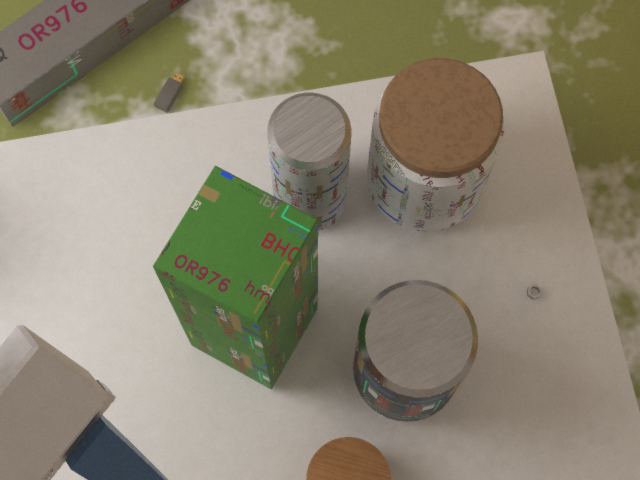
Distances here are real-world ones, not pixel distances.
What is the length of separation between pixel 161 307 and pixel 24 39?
0.221 m

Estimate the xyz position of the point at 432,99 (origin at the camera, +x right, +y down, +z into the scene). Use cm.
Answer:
(7.2, -9.0, 74.7)

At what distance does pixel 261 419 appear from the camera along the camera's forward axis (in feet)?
2.650

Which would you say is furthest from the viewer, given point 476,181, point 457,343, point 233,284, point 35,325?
point 35,325

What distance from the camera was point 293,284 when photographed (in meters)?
0.666

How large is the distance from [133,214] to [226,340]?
0.565 ft

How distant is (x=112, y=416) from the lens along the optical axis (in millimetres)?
808

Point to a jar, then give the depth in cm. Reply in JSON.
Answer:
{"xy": [434, 143], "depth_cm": 73.8}

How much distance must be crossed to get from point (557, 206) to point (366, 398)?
205mm

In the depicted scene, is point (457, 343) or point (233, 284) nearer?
point (233, 284)

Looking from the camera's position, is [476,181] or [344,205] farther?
[344,205]

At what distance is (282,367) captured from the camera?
808 millimetres

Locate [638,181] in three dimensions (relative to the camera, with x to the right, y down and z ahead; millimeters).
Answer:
(236, -43, 862)

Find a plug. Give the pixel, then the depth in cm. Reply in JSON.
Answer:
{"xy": [169, 92], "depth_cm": 87.3}

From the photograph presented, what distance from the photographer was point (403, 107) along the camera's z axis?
2.446ft

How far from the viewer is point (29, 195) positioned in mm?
856

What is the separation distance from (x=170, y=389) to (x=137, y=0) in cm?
28.7

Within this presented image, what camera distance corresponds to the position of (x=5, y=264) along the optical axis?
0.840m

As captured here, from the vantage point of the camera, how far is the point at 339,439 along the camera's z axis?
0.770 meters
